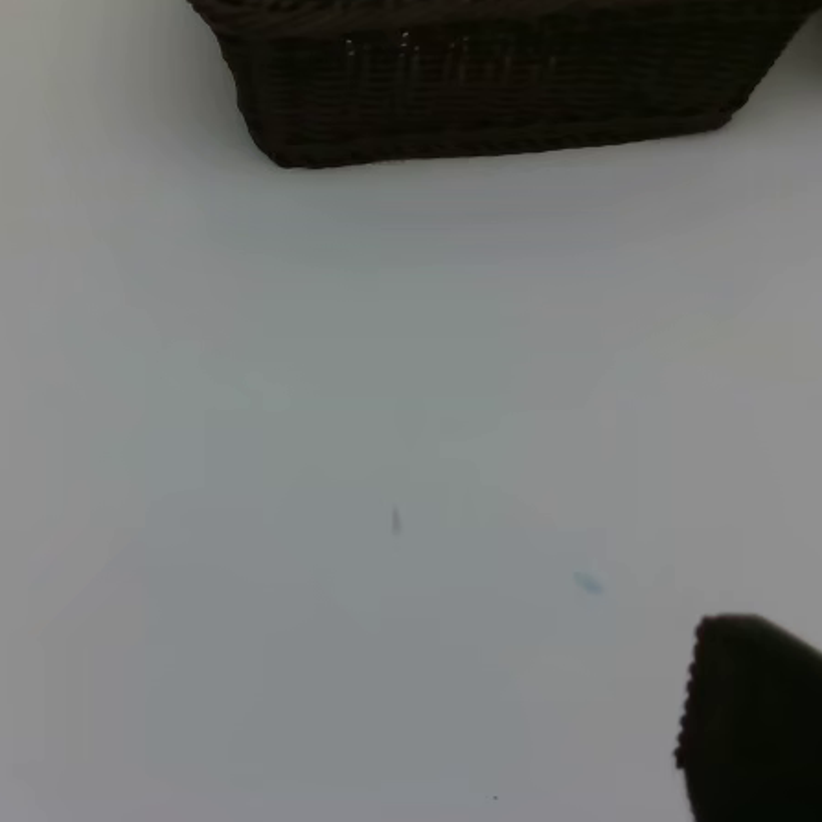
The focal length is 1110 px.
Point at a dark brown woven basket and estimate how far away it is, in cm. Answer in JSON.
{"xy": [502, 76], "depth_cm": 48.5}
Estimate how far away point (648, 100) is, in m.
0.509
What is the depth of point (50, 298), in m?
0.484
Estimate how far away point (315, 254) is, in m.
0.497
